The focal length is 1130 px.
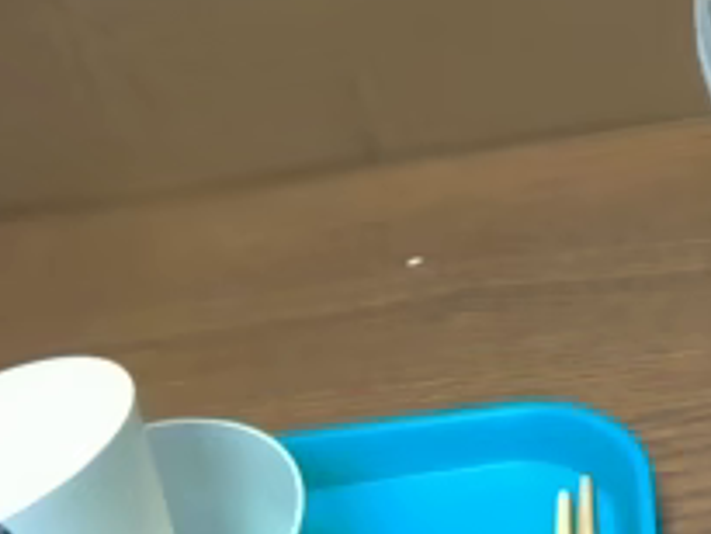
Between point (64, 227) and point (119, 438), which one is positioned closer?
point (119, 438)

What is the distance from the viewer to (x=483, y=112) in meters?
0.63

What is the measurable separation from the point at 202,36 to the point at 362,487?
1.056ft

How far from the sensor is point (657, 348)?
0.43m

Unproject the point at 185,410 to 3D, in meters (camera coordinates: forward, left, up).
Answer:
(0.490, 0.066, -0.058)

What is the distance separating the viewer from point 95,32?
25.66 inches

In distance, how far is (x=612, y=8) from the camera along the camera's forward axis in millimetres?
586

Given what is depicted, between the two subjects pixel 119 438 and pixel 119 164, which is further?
pixel 119 164

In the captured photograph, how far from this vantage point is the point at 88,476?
30.1 cm

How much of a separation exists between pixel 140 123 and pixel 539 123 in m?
0.23

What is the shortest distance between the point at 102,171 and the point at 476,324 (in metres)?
0.30

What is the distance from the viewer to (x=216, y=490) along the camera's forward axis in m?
0.39

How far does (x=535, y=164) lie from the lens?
604 mm

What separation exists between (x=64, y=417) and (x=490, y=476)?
144 mm

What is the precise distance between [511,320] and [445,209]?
0.12 metres

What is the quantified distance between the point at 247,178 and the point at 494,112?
15.3 cm

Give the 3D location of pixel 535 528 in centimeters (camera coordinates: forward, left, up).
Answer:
(36.4, -5.9, -8.4)

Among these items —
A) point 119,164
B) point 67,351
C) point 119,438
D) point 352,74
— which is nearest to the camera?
point 119,438

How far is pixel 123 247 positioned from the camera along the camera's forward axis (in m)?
0.65

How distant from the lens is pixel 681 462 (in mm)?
374

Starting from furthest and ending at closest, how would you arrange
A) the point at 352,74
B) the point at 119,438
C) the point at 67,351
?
1. the point at 352,74
2. the point at 67,351
3. the point at 119,438

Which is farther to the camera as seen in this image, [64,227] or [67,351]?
[64,227]

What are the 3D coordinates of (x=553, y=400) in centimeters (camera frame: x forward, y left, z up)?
(42.4, -7.6, -5.0)
